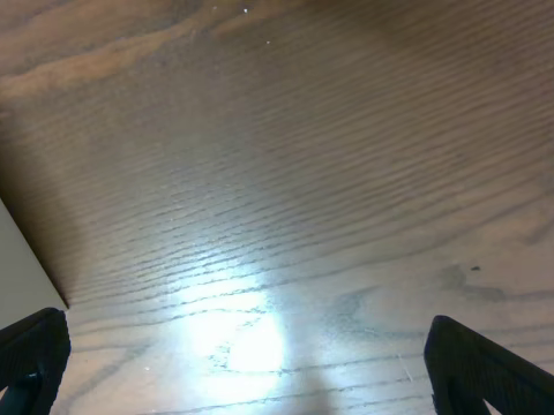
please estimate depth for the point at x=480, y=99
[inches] Around 8.9 in.
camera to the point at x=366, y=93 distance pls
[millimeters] Roughly 224 mm from the viewpoint.
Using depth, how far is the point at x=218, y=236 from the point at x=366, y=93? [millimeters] That's roughly 126 mm.
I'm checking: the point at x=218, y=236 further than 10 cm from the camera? Yes.
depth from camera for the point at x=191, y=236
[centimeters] I'd say 24.5 cm.
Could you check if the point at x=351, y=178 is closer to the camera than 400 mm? Yes.
